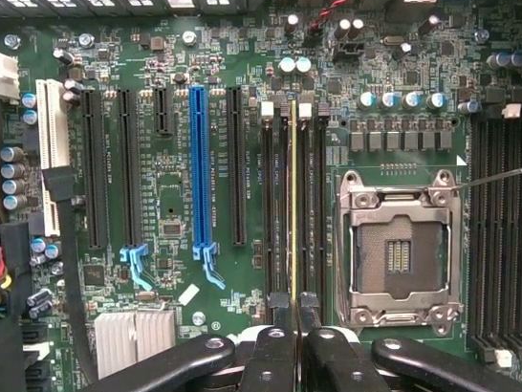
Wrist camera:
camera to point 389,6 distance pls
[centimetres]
20.4
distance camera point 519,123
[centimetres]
21.6
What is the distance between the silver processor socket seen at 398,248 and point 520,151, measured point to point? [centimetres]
9.5
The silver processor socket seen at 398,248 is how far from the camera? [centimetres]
22.4
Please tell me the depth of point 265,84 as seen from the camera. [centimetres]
21.9
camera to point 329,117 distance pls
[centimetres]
20.3
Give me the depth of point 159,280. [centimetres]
22.9
